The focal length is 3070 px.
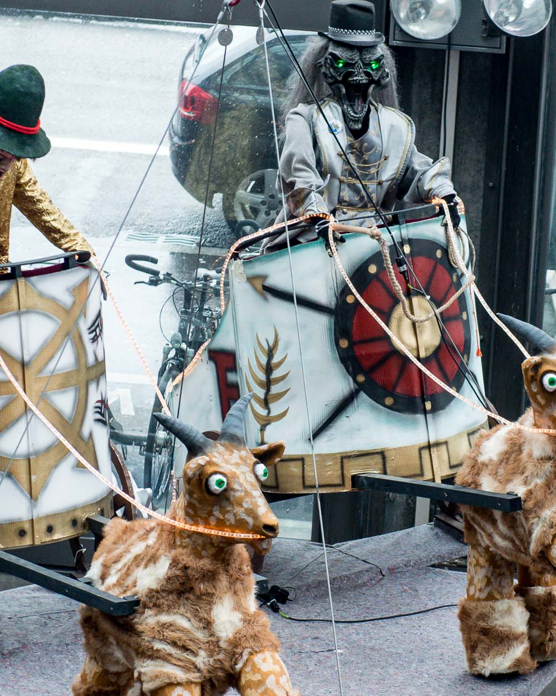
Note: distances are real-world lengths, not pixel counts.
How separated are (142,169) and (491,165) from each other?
4.83 feet

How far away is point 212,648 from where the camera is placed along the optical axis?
20.6 feet

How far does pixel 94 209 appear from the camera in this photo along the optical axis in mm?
12645

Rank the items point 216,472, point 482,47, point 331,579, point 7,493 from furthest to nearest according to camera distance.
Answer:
point 482,47 > point 331,579 > point 7,493 > point 216,472

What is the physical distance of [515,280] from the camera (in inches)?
480

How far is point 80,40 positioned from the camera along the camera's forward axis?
12461mm

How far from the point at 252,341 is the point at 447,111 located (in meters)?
3.37

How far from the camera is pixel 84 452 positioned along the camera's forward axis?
327 inches

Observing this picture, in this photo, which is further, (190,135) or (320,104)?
(190,135)

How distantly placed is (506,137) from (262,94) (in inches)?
41.8

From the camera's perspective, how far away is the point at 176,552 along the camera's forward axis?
640cm

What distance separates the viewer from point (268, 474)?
908cm

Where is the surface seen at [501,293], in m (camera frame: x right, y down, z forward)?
(0.89, -0.22, 12.23)

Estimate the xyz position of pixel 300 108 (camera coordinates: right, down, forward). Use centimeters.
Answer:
(7, -75, 959)

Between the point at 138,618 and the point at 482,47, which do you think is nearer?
the point at 138,618

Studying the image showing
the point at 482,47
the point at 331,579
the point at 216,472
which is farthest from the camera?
the point at 482,47

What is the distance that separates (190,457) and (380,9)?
5.83 m

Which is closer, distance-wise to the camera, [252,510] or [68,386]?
[252,510]

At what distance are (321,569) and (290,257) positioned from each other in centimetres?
134

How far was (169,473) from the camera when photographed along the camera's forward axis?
10708 mm

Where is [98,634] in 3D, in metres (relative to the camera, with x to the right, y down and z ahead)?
(-0.38, 0.61, 6.59)

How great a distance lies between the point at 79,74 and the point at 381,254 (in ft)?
13.4

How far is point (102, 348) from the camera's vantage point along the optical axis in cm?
841
